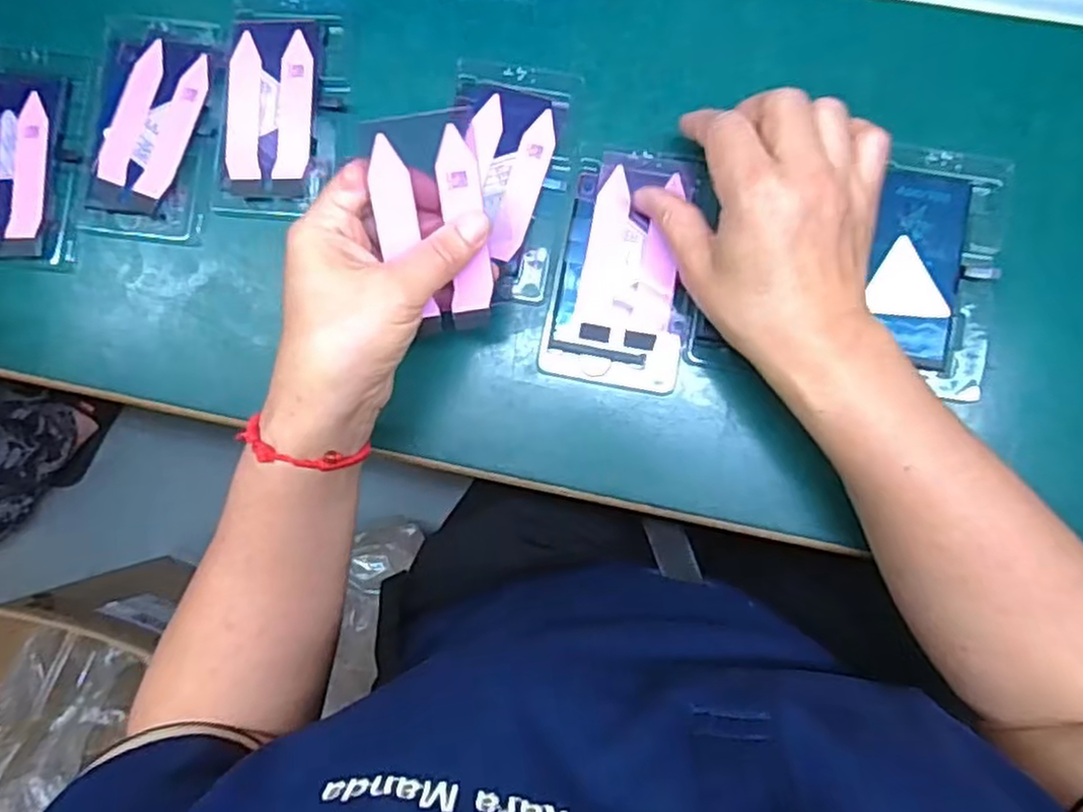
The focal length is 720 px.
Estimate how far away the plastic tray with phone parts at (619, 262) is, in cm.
38.5
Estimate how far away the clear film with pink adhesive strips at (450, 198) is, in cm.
33.0
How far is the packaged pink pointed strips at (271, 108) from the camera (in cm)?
41.2
